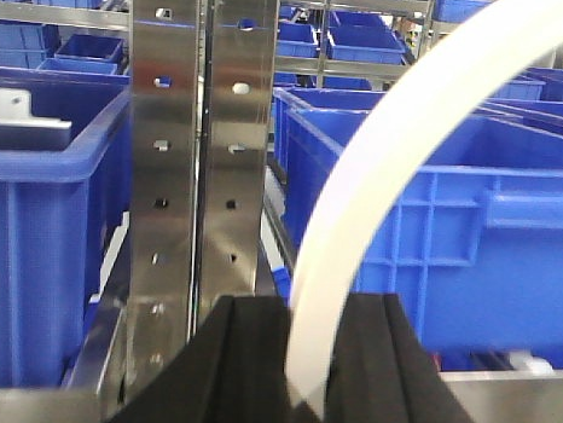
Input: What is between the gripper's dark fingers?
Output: a curved white tube
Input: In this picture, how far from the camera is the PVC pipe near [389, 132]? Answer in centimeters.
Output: roughly 9.6 centimetres
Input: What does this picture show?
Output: A dark gripper with a curved white tube between its fingers, in front of a metal rack holding blue plastic bins.
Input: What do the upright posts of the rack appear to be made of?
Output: shiny metal
